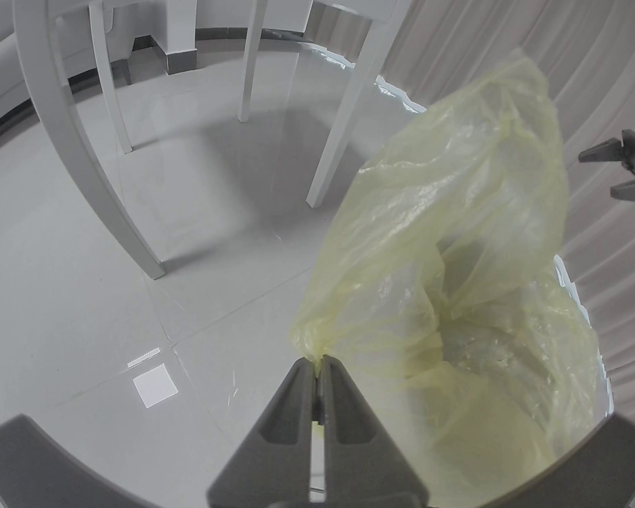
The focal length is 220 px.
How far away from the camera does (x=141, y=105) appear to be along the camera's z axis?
0.486 m

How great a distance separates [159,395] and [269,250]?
0.957ft

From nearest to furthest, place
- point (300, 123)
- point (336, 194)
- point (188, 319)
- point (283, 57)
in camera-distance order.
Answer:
point (188, 319) < point (336, 194) < point (300, 123) < point (283, 57)

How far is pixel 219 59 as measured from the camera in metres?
0.803

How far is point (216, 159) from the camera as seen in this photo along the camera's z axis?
45.5cm

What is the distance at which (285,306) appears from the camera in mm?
344

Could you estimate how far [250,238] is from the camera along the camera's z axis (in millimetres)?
385

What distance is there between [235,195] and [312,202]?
0.532ft

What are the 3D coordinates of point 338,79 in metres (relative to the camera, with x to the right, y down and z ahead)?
(0.125, -0.992, 1.009)

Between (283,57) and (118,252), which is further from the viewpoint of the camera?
(283,57)

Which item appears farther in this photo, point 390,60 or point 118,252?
point 390,60

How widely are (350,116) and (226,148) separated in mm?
347

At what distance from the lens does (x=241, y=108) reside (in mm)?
509

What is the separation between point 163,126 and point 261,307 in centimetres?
57.7

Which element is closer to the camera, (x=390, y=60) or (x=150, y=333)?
(x=150, y=333)

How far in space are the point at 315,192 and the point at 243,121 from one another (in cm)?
36.3

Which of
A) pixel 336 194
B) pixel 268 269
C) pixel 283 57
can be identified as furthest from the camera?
pixel 283 57

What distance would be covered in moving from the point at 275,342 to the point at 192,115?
666 millimetres

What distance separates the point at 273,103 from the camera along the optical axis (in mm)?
657

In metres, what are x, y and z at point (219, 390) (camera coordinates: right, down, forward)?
(-0.137, 0.193, 0.256)

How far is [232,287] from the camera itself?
0.333m

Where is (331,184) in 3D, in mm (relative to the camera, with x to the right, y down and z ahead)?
(35, -172, 520)

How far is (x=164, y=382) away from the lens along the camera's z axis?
0.777 feet
